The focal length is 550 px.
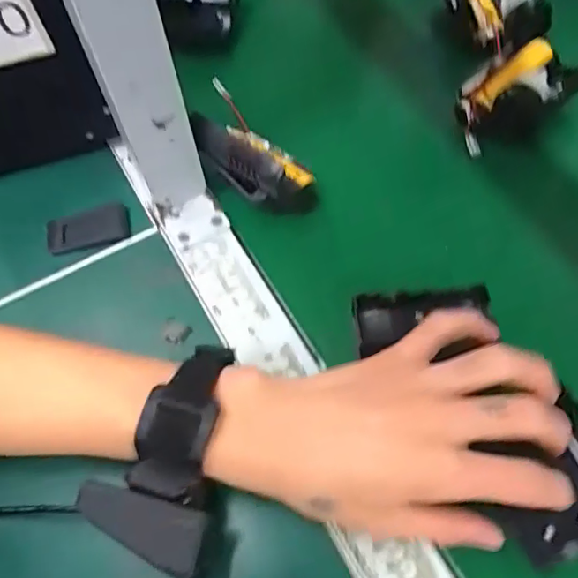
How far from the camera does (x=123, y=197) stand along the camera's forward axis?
392 millimetres

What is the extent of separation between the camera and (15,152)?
39.9 centimetres

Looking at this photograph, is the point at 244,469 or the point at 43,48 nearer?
the point at 244,469

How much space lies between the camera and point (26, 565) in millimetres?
290

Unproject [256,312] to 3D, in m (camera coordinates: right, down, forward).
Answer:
(-0.021, 0.017, 0.347)

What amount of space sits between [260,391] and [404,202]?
0.284 metres

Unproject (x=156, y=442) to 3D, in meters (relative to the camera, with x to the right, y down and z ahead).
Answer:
(-0.062, 0.073, 0.252)

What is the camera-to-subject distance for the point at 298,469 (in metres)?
0.237

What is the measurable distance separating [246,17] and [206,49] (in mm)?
64

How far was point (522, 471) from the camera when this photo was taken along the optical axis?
0.241 meters

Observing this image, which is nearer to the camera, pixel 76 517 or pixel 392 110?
pixel 76 517

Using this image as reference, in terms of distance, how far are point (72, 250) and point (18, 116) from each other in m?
0.095

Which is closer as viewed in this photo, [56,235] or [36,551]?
[36,551]

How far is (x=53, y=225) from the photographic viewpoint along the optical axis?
0.387m

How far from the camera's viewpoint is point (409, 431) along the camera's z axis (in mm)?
240

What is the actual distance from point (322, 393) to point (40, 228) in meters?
0.248

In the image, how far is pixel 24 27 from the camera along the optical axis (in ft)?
1.103

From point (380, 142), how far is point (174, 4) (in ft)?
0.689

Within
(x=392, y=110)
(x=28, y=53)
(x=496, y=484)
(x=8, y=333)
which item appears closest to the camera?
(x=496, y=484)

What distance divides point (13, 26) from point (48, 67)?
2.8 cm

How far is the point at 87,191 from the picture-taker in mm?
396

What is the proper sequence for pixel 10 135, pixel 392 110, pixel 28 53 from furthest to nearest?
pixel 392 110 → pixel 10 135 → pixel 28 53

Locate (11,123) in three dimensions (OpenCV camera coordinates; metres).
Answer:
(-0.187, -0.109, 0.379)
